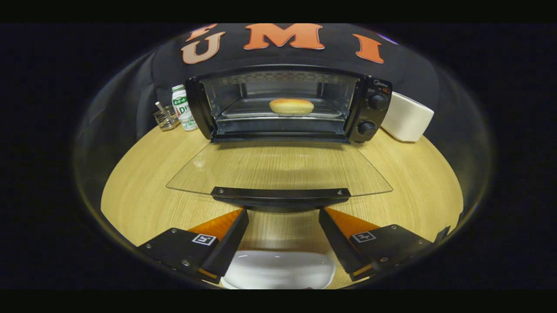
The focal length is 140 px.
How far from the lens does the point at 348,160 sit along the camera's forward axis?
261mm

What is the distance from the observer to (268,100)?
0.357 m

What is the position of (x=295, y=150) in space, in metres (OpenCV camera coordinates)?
(0.026, -0.028, 0.287)

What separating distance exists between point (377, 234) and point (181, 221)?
0.265 meters

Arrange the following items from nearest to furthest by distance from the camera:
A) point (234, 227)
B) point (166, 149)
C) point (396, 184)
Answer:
point (234, 227), point (396, 184), point (166, 149)

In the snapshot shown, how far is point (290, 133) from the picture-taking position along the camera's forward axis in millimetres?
272

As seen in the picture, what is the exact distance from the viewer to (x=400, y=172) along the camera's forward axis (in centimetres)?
23.1

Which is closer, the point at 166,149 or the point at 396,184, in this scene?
the point at 396,184

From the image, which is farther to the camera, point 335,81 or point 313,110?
point 313,110

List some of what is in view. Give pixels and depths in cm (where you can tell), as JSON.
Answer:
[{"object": "glass door", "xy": [278, 167]}, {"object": "small bottle", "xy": [182, 108], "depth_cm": 31.9}, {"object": "white plate", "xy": [278, 269]}, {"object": "toaster oven", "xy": [290, 104], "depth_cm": 22.4}, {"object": "table", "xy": [130, 191]}, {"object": "wire holder", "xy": [166, 117]}]

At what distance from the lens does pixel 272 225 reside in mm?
180

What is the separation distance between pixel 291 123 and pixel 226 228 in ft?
0.787

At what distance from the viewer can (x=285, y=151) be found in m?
0.284

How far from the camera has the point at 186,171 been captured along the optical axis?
257 mm

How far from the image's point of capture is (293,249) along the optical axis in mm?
152

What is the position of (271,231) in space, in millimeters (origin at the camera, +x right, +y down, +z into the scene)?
(-15, 108, 174)

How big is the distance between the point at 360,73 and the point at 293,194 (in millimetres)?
237

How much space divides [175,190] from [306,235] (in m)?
0.257
